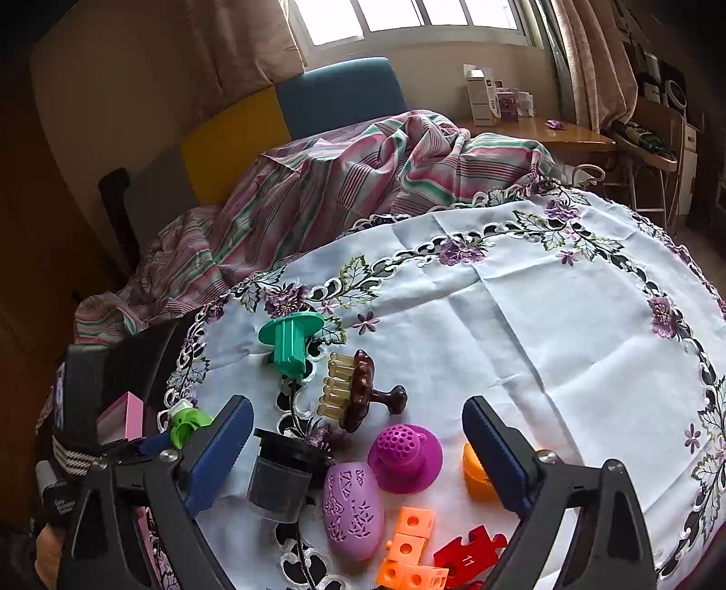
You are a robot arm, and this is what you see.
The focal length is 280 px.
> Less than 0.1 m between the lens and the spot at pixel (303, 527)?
No
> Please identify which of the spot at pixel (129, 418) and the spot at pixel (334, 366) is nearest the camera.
The spot at pixel (334, 366)
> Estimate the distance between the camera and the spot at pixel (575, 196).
0.343 m
